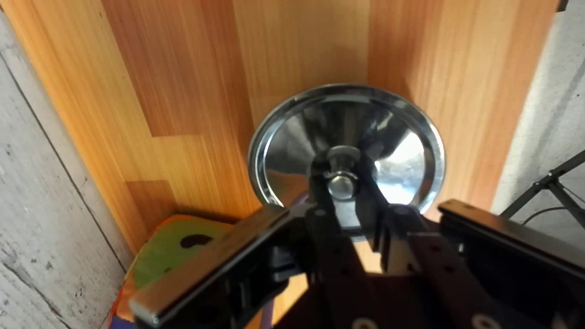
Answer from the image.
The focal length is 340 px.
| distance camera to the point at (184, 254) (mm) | 187 |
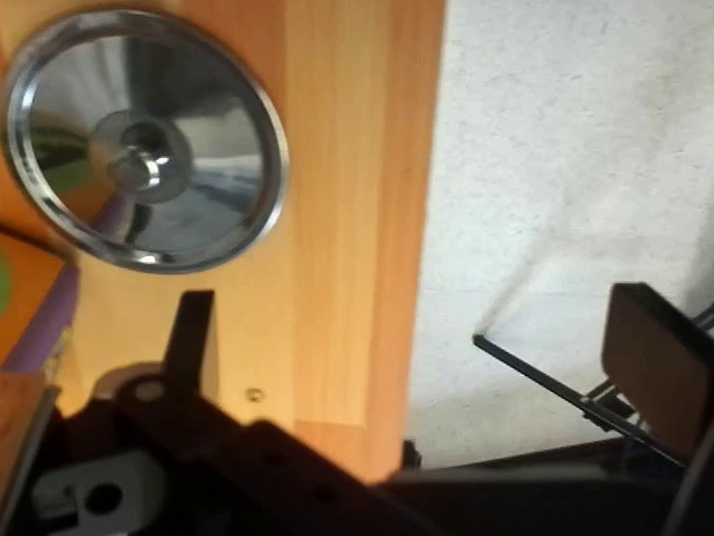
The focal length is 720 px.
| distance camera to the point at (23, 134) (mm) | 230 |
